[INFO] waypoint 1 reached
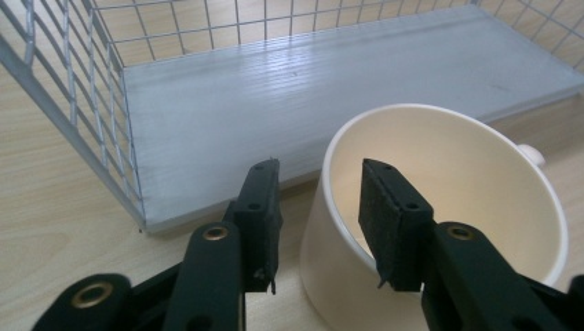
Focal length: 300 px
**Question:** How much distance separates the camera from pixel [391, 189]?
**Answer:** 8.1 cm

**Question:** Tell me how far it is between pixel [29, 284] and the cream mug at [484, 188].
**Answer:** 22.9 cm

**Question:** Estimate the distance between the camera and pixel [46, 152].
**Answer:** 20.9 cm

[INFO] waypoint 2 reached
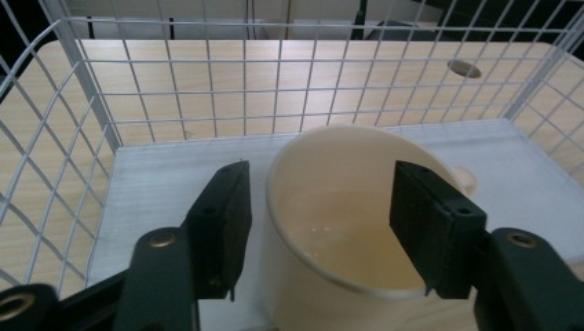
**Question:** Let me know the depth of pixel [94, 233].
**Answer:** 20.3 cm

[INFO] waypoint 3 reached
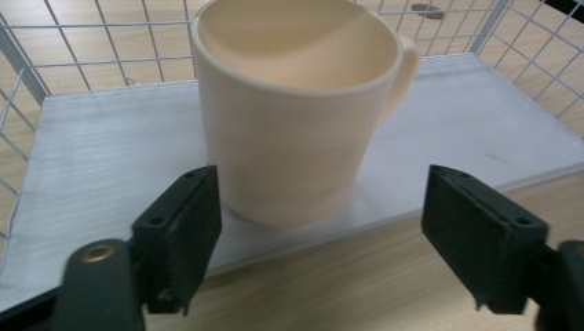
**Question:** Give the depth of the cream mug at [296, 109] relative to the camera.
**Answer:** 9.7 cm

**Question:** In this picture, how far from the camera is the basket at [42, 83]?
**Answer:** 20.5 cm

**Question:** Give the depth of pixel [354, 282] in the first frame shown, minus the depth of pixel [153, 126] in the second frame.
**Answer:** -17.9 cm

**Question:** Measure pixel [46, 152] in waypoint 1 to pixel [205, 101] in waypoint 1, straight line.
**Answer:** 11.6 cm

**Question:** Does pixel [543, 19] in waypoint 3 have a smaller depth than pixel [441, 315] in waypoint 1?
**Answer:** No

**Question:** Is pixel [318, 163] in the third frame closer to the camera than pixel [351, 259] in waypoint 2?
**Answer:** Yes

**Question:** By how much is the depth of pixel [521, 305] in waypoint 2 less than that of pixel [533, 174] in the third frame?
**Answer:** 16.0 cm

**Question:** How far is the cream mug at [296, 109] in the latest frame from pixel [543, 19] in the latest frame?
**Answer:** 55.3 cm

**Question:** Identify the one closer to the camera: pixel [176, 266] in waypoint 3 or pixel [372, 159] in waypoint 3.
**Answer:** Pixel [176, 266] in waypoint 3

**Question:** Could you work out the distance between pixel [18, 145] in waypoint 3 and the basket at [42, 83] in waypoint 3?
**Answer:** 4.5 cm

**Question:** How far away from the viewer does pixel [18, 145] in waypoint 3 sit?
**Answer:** 19.4 cm

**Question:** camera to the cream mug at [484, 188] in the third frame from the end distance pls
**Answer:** 12.4 cm

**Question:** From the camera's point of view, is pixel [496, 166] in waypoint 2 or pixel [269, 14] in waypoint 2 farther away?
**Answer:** Pixel [269, 14] in waypoint 2

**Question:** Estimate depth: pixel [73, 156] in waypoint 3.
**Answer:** 17.6 cm

